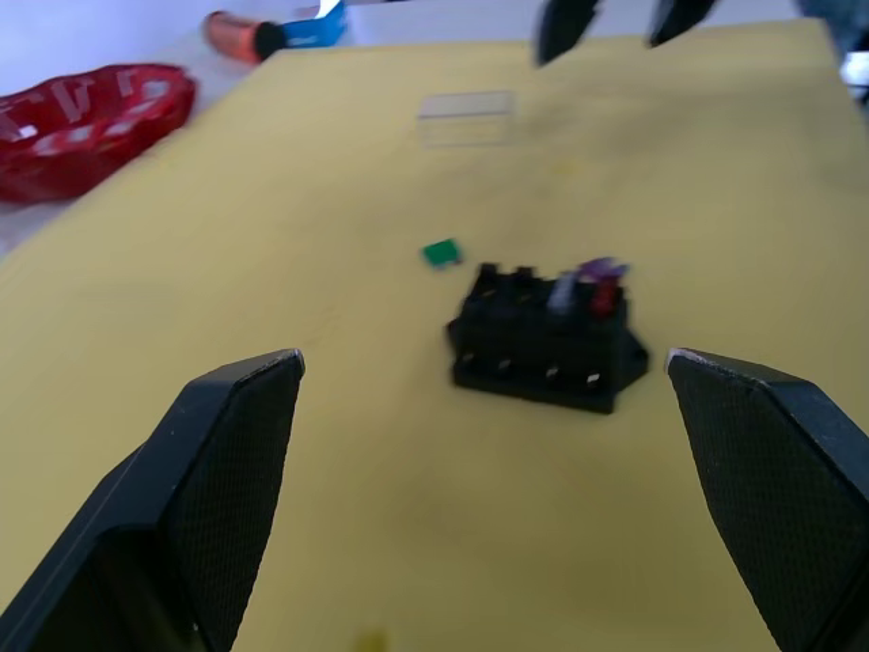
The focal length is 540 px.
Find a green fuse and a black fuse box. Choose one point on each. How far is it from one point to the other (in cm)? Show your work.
Green fuse: at (441, 254), depth ~ 27.6 cm
Black fuse box: at (572, 356), depth ~ 19.2 cm
Gap across the image ~ 6.5 cm
Depth gap = 27.6 - 19.2 = 8.4 cm
Distance = sqrt(gap across the image**2 + depth gap**2) = sqrt(6.5**2 + 8.4**2) = 10.6 cm
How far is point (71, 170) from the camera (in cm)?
41.2
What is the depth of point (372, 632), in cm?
13.2
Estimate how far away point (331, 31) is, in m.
0.62
